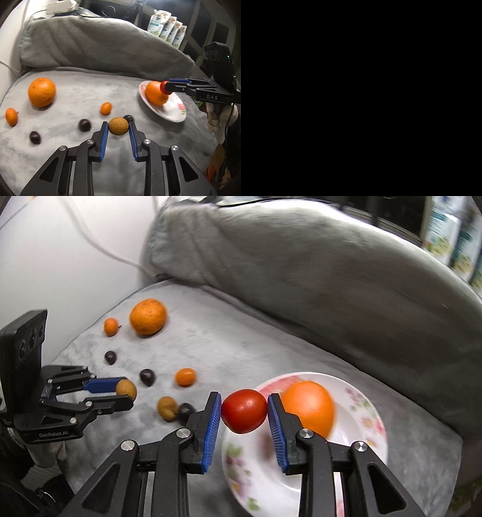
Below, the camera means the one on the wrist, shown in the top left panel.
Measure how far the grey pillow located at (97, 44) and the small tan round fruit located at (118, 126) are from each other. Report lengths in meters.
around 0.248 m
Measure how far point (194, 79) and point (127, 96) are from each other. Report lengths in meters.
around 0.188 m
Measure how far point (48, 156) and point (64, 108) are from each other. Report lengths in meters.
around 0.108 m
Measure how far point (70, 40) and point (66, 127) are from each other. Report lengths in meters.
around 0.241 m
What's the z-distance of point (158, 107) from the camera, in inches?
around 10.3 in
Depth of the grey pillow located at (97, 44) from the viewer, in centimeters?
around 23.9 cm
